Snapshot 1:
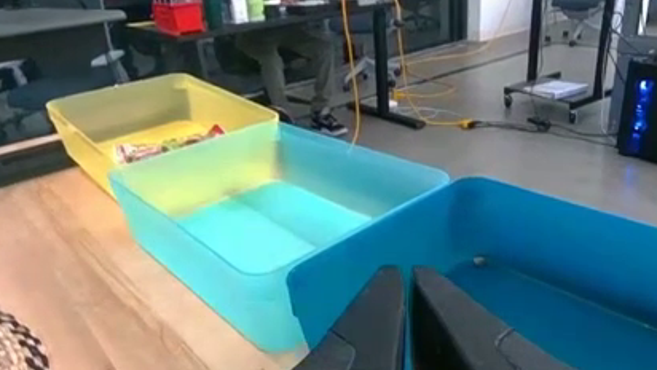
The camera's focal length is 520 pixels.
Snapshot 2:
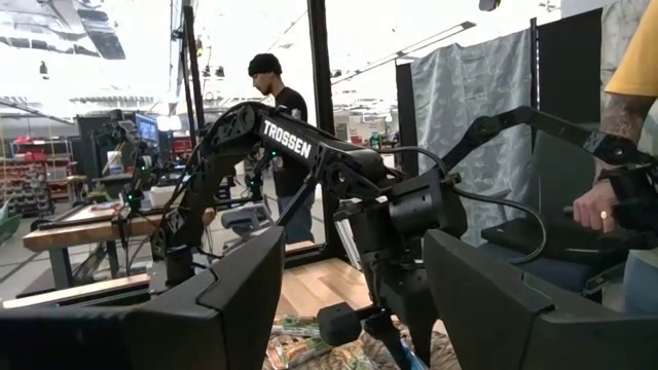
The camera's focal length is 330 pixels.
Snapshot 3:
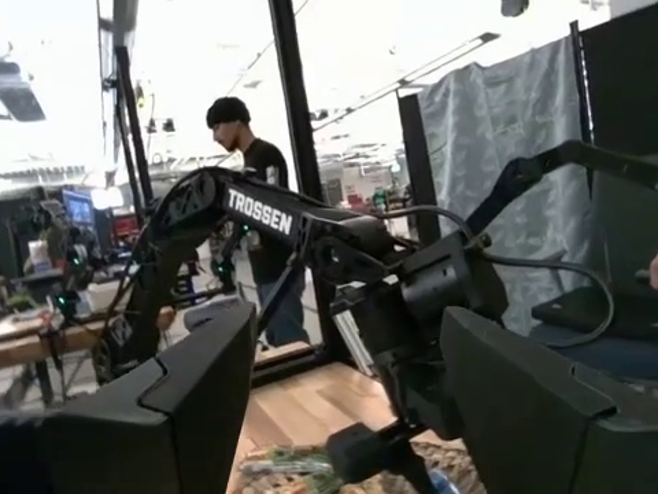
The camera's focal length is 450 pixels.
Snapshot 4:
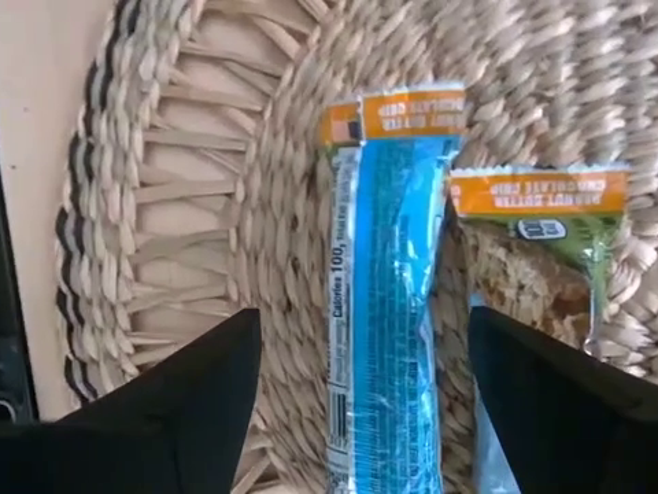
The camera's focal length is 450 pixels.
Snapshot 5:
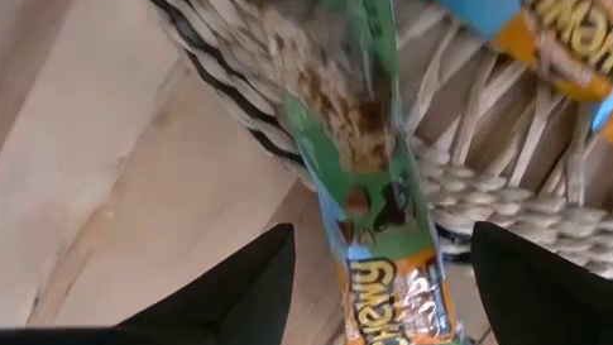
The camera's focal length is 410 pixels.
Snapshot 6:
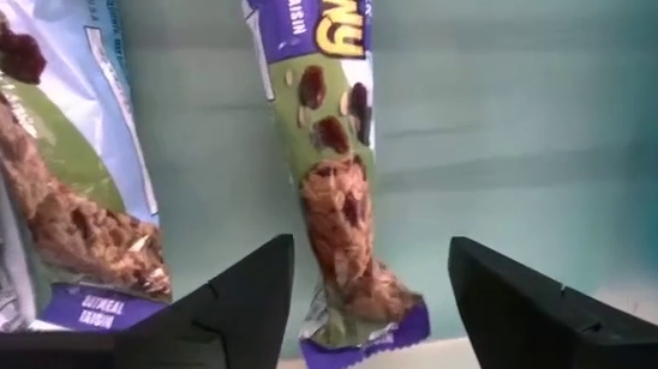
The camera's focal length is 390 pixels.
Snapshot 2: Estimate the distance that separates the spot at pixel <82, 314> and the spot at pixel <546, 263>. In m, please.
1.96 meters
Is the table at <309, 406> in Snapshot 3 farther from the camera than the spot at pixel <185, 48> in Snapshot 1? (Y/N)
N
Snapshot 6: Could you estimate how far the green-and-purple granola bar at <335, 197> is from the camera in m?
0.10 meters
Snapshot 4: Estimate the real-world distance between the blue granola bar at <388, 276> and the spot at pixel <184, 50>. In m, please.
0.10 meters
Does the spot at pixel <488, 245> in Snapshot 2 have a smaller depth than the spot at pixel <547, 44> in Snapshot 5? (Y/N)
N
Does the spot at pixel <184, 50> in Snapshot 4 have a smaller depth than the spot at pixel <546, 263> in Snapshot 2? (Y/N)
Y
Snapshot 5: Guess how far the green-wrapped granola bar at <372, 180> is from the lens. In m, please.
0.10 meters
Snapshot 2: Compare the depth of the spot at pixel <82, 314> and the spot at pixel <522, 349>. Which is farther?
the spot at pixel <522, 349>
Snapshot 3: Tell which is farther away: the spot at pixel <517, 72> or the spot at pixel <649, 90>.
the spot at pixel <517, 72>
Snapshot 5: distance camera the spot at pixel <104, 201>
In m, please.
0.14 meters
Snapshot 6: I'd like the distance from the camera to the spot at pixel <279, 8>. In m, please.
0.09 meters
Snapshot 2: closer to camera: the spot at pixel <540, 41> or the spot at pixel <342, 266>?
the spot at pixel <342, 266>
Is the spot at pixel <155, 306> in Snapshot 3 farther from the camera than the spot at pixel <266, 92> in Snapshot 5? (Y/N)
Y
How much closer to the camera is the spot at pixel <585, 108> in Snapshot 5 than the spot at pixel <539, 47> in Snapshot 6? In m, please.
0.03 meters
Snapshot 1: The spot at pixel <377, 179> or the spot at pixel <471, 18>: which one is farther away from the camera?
the spot at pixel <471, 18>
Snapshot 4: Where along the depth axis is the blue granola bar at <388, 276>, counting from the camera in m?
0.12 meters
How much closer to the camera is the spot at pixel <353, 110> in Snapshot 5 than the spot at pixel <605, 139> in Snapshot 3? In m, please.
2.22 meters
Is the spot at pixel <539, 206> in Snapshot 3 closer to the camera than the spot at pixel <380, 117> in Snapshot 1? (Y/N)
Y
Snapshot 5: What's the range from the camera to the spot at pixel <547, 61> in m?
0.10 meters
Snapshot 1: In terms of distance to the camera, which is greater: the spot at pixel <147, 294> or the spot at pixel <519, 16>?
the spot at pixel <519, 16>
